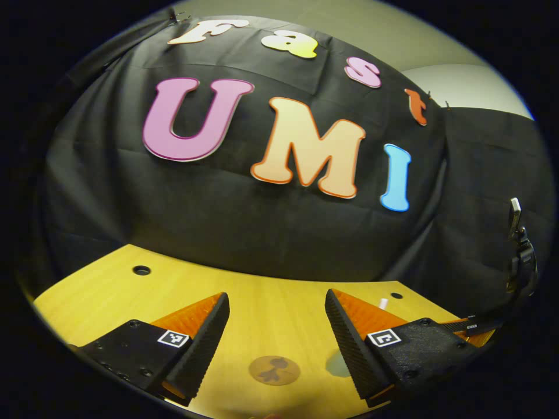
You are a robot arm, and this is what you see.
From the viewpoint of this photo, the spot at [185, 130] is 16.3 in away.
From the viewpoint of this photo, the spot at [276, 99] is 17.9 in away.
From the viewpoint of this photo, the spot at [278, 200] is 20.0 in away.
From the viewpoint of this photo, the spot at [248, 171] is 18.8 in away.
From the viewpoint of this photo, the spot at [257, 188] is 19.3 in away.
